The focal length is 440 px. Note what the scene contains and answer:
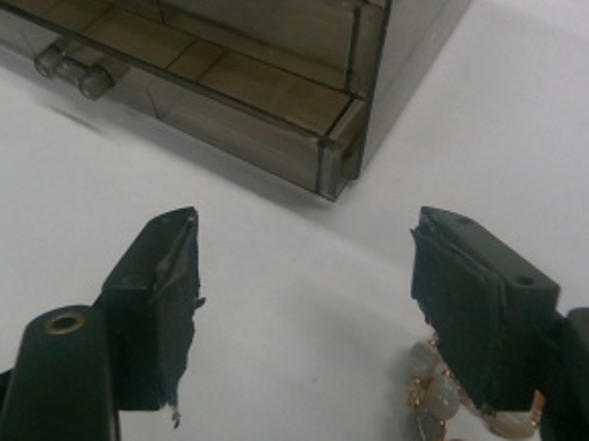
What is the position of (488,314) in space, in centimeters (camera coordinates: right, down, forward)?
(3.1, 1.5, 7.1)

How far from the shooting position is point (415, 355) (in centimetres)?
12.4

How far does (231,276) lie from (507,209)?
0.320 feet

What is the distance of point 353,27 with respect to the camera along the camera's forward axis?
114mm

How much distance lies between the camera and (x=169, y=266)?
0.074 m

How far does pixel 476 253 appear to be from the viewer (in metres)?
0.077

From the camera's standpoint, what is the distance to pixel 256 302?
141mm

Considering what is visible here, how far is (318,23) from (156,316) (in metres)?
0.091

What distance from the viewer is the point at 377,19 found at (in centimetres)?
10.7

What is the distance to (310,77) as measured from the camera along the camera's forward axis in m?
0.136

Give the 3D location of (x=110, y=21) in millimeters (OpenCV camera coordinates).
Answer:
(-73, -78, 168)

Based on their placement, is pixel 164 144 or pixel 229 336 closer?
pixel 229 336

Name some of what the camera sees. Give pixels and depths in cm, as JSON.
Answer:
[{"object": "small drawer knob", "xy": [73, 69], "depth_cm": 16.6}]

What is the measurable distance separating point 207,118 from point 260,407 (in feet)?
0.316

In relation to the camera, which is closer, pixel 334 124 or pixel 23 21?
pixel 334 124

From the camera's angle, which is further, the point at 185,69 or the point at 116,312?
the point at 185,69

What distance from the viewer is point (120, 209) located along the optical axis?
0.159 m

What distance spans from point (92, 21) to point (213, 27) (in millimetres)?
67
